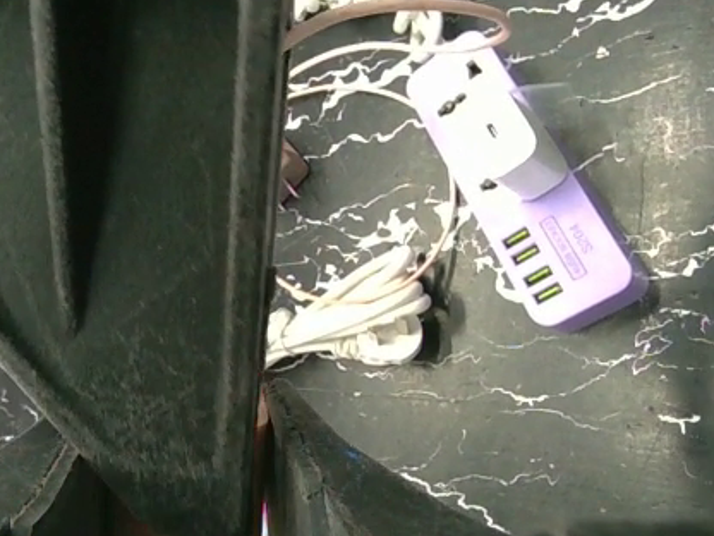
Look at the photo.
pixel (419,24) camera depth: 17.4 in
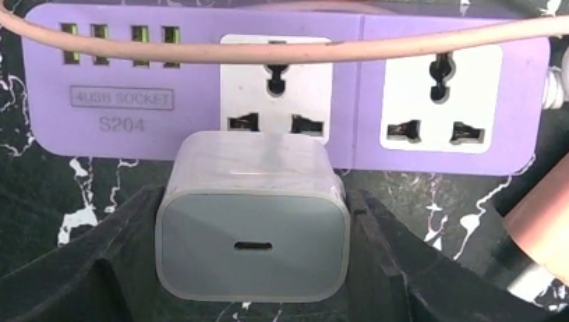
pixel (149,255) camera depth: 4.9 in
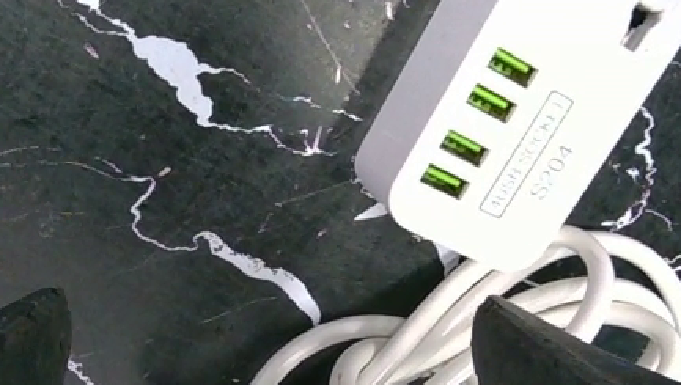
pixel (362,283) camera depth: 8.3 in
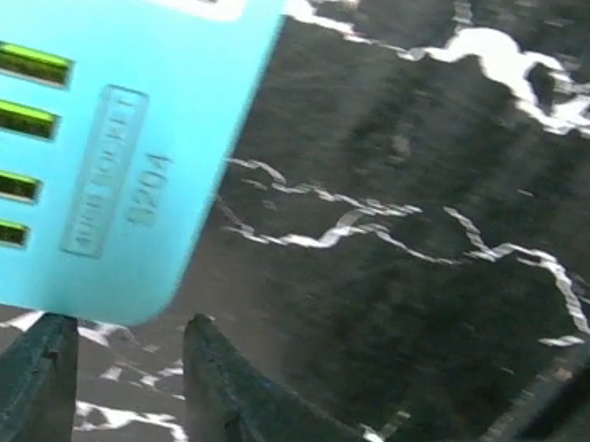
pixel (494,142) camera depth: 6.9 in
